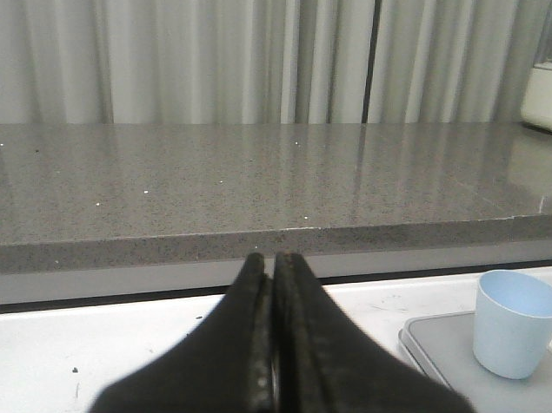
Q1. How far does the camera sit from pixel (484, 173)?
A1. approximately 81.5 centimeters

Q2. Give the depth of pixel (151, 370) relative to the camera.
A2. approximately 6.4 centimeters

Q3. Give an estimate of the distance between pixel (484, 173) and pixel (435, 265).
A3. approximately 27.0 centimeters

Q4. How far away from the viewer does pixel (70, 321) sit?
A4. approximately 53.3 centimeters

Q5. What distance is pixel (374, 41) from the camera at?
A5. approximately 112.1 centimeters

